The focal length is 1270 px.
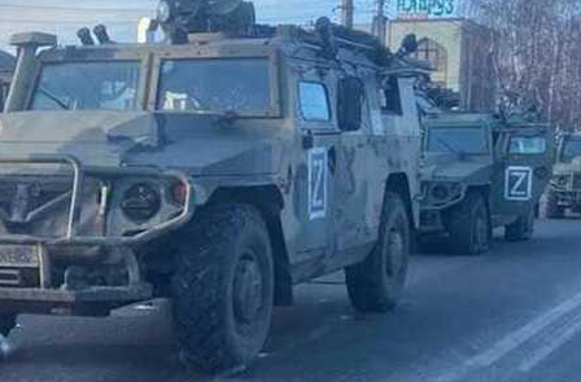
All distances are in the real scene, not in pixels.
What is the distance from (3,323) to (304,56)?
2.96m

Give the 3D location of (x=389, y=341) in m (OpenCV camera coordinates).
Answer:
(0.77, 1.17, 9.89)

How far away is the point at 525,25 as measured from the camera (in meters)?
49.0

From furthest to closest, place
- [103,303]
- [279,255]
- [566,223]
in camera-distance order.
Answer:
[566,223]
[279,255]
[103,303]

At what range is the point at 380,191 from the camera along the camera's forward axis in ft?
36.5

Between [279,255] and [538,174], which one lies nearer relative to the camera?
[279,255]

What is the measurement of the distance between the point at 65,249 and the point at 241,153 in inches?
54.0

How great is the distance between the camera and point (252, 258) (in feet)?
27.4

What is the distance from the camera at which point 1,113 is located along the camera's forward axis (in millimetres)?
9147

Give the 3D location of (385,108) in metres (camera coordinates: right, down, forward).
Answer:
(0.88, -0.76, 11.74)

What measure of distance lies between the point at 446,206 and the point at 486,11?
32.9 meters

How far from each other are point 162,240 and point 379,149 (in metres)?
3.70

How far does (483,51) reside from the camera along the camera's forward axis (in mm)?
49679

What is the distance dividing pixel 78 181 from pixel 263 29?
3.26 metres

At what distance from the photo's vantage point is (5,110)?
9521 mm

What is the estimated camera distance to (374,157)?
35.9 ft

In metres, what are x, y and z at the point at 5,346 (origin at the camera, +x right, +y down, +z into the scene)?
(-2.05, 1.12, 9.16)

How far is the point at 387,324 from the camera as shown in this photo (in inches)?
425

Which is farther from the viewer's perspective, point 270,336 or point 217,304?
point 270,336

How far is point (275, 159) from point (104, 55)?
182 cm

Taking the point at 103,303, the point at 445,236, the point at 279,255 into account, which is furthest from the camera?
the point at 445,236

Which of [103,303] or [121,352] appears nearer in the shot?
[103,303]

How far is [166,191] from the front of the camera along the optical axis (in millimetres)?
7475
